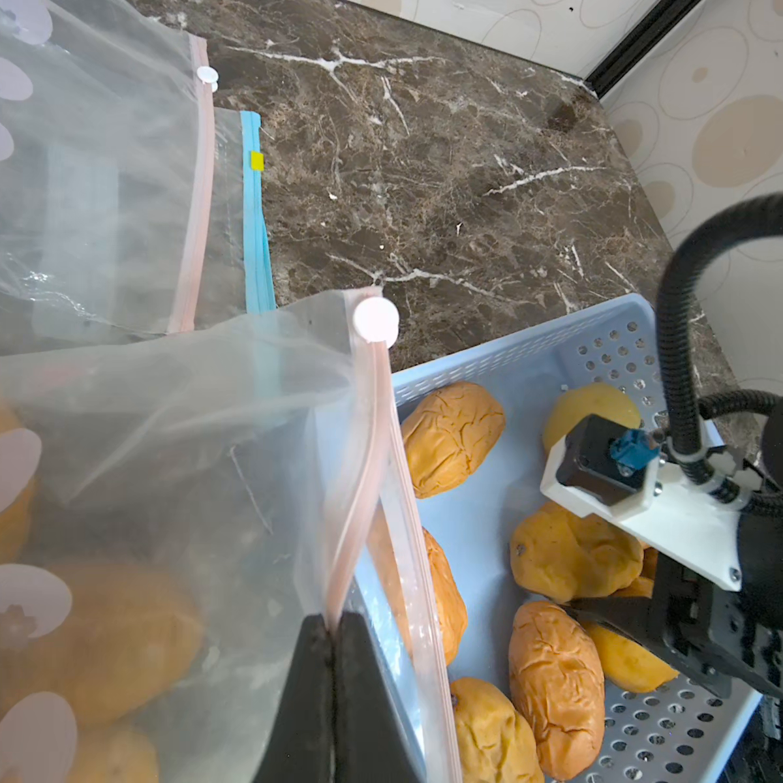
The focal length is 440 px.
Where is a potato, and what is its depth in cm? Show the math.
Pixel: (451, 430)
Opposite edges: (416, 408), (476, 468)
Apparent size = sqrt((476 - 416)**2 + (468 - 408)**2) = 85 px
Real size ~ 5.2 cm
Distance from the camera = focal length * real size / apparent size = 440 * 5.2 / 85 = 26.9 cm
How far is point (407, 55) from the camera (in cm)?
48.9
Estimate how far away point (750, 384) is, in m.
0.616
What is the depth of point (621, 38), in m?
0.672
